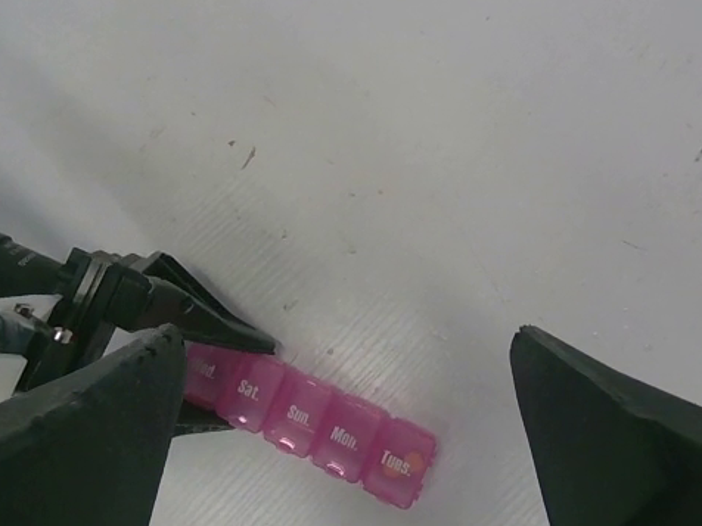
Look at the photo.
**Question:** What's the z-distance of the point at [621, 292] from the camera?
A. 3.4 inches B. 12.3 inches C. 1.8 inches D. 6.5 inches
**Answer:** B.

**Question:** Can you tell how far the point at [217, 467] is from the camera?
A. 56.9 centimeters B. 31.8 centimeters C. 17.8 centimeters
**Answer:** B.

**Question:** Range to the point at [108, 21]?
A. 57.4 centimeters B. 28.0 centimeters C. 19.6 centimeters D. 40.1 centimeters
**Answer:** D.

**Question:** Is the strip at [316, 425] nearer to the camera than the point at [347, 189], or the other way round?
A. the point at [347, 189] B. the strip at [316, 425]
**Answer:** B.

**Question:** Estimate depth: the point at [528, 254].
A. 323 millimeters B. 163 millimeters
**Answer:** A.

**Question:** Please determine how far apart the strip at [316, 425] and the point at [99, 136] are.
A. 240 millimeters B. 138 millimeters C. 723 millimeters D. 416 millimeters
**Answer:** A.

